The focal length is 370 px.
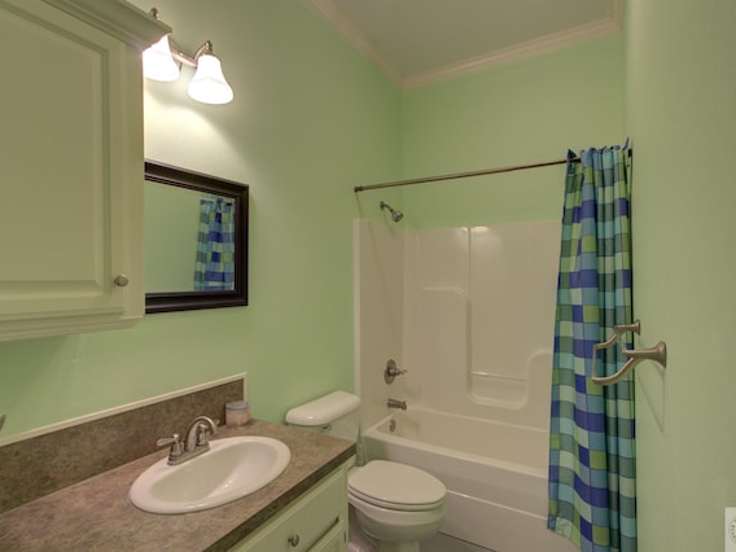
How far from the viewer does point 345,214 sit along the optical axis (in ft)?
7.35

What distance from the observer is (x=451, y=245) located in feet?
9.03

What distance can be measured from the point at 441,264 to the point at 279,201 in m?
1.44

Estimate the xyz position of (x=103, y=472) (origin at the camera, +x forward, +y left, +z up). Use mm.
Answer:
(1049, 758, -560)

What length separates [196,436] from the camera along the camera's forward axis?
120 cm

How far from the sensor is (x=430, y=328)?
2.82m

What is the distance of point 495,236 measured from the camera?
261 centimetres

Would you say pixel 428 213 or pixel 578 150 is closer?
pixel 578 150

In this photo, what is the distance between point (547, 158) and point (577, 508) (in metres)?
2.03

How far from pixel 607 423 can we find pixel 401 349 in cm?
139

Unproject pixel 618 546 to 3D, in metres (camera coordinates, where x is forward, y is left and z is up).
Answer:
(1.68, -1.11, -1.20)

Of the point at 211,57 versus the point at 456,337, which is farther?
the point at 456,337

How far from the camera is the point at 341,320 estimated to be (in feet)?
7.13

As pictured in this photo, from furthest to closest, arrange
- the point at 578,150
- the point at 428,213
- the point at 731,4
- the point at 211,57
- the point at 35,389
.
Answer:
1. the point at 428,213
2. the point at 578,150
3. the point at 211,57
4. the point at 35,389
5. the point at 731,4

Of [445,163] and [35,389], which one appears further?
[445,163]

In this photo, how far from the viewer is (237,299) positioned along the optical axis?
150 centimetres

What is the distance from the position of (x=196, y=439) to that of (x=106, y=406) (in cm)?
28

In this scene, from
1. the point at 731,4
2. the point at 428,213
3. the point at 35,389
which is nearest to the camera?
the point at 731,4

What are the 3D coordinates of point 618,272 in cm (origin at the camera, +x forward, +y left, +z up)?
(173, -114, 1)

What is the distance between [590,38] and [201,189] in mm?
2540

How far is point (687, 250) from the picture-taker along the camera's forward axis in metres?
0.71

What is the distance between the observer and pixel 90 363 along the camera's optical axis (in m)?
1.06

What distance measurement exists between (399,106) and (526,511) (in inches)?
110
